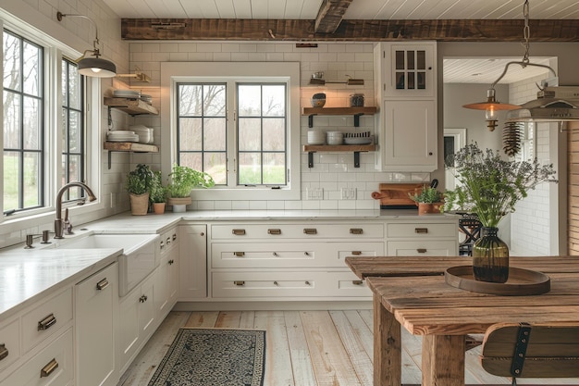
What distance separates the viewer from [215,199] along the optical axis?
536cm

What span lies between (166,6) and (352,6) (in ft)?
5.67

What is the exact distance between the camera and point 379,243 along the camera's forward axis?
4785 millimetres

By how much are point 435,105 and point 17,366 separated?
4.36 metres

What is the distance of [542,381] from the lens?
324 cm

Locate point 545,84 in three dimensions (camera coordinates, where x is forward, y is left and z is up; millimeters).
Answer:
(2658, -1346, 569)

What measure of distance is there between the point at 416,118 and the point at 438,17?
101 centimetres

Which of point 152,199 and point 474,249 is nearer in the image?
point 474,249

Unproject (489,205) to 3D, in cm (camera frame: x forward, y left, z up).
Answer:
(224, -89, -5)

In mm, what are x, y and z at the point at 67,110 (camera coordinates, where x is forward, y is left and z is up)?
(3986, 1748, 650)

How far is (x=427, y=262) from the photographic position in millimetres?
2801

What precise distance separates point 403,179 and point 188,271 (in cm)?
244

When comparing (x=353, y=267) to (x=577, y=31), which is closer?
(x=353, y=267)

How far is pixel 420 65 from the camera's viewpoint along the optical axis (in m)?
5.08

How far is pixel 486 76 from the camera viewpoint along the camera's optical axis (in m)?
7.71

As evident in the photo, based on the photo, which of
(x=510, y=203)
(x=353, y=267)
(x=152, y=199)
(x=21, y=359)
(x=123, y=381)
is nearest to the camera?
(x=21, y=359)

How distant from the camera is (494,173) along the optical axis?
2213 mm

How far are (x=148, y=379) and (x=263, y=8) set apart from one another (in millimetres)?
3363

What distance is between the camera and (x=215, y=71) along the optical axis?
5289 mm

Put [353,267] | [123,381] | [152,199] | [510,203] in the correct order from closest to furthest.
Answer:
[510,203] < [353,267] < [123,381] < [152,199]

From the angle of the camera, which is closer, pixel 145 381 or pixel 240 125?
pixel 145 381

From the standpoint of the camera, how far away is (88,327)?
2459mm

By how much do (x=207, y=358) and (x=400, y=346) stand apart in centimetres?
152
